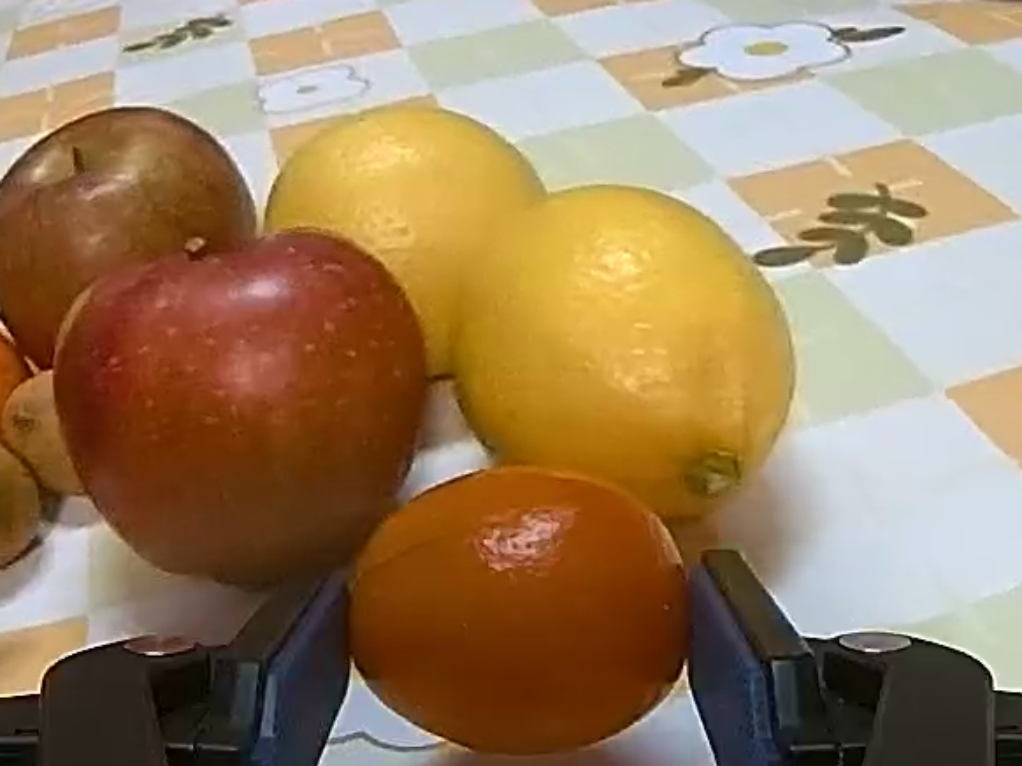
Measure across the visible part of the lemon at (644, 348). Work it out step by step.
Actual size: about 5.6 cm
Opposite edges: (469, 287), (790, 399)
Apparent size = sqrt((790 - 469)^2 + (399 - 287)^2) = 340 px
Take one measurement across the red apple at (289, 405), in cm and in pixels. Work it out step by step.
Actual size: about 5.9 cm
Opposite edges: (70, 452), (427, 377)
Apparent size = sqrt((427 - 70)^2 + (452 - 377)^2) = 365 px
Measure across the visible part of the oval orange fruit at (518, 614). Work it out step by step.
Actual size: about 3.1 cm
Opposite edges: (518, 468), (518, 752)
Apparent size = 752 - 468 = 284 px
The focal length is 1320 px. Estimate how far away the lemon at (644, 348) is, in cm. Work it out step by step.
Depth = focal length * actual size / apparent size = 1320 * 5.6 / 340 = 21.7 cm
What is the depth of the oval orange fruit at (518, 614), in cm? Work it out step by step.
Depth = focal length * actual size / apparent size = 1320 * 3.1 / 284 = 14.4 cm
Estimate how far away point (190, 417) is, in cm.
19.2
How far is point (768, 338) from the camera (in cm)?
20.5
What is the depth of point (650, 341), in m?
0.200
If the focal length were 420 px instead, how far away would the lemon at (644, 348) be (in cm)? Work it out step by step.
Depth = focal length * actual size / apparent size = 420 * 5.6 / 340 = 6.9 cm
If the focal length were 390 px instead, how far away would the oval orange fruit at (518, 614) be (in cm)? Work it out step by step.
Depth = focal length * actual size / apparent size = 390 * 3.1 / 284 = 4.3 cm
